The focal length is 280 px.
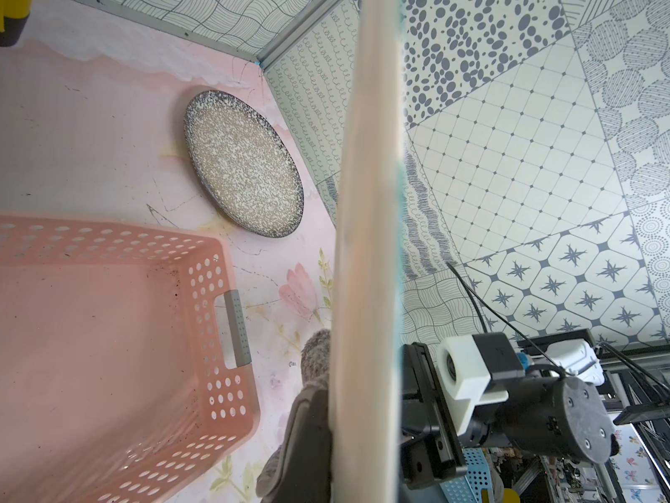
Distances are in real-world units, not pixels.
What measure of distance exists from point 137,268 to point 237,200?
19.6 centimetres

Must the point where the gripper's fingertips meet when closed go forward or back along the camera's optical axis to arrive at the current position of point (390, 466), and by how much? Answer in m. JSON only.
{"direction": "back", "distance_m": 0.039}

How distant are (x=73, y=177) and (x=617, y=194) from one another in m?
0.911

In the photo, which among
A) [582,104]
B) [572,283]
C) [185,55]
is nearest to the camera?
[185,55]

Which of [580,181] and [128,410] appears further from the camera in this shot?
[580,181]

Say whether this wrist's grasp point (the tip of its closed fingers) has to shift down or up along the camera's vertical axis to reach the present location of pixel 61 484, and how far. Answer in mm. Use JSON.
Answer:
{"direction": "down", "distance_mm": 128}

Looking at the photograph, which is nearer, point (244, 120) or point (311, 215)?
point (244, 120)

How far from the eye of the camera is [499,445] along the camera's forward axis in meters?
0.272

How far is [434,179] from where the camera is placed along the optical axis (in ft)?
2.320

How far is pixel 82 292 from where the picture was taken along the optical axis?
0.925 feet

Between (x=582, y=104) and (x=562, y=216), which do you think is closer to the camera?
(x=582, y=104)

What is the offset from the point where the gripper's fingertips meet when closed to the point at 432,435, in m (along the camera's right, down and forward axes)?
(0.080, 0.095, 0.142)

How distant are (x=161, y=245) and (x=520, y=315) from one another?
808mm

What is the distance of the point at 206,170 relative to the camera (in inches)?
17.71

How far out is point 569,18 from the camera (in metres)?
0.519

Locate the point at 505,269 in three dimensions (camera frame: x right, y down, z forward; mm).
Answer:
(431, 42, 710)

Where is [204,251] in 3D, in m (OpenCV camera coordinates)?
(-0.159, -0.001, 0.346)

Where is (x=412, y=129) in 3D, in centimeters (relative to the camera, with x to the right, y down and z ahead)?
(19.3, -28.4, 69.0)

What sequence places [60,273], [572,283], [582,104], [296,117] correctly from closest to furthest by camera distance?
1. [60,273]
2. [582,104]
3. [572,283]
4. [296,117]

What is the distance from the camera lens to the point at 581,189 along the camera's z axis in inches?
23.43

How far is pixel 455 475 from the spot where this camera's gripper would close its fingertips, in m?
0.193

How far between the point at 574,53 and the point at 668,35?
0.432ft

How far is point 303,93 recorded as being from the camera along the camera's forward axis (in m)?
0.768

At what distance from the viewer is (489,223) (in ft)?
2.262

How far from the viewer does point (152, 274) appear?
13.46 inches

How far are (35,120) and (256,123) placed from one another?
0.357 meters

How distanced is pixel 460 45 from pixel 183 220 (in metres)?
0.649
